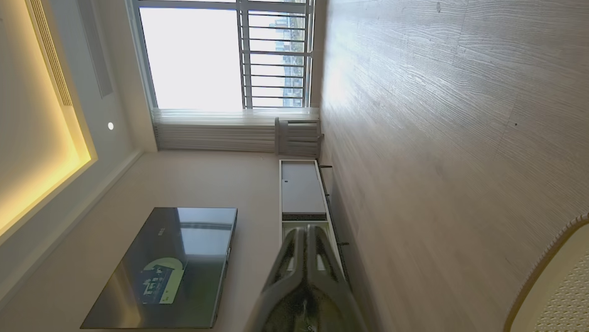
Judging by eye, the TV near (167, 268) is 2.00 m from the camera.
The distance from the camera to the spot at pixel (354, 32) is 2.10 m.
The camera is separated from the spot at pixel (135, 33) by 3.35 m.
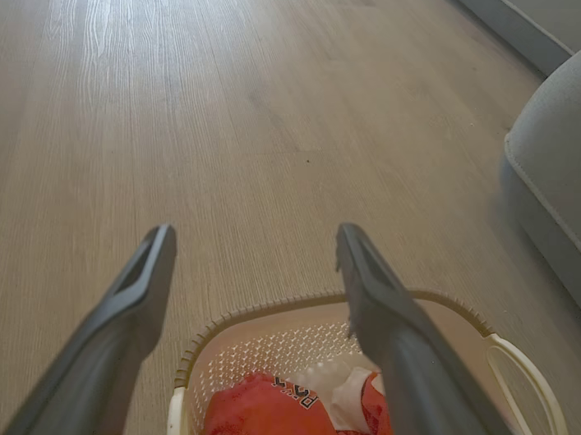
Judging by eye, the basket near (238, 319) is 0.36 m from the camera.
The distance from the camera to the spot at pixel (480, 40) is 1.15 m.
The camera is separated from the spot at pixel (71, 175) by 0.61 m.
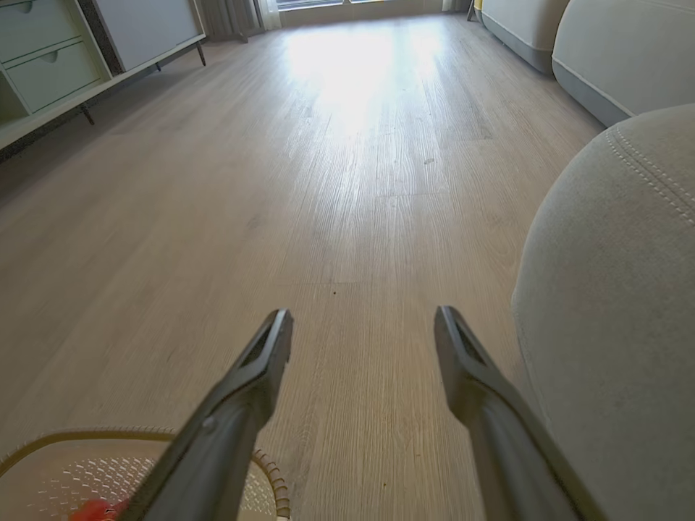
Judging by eye, the pale wooden floor near (332, 180) is 0.97 m from the camera.
The distance from the camera to the spot at pixel (268, 66) is 2.05 m.
The camera is separated from the grey upholstered seat near (679, 289) by 0.18 m.
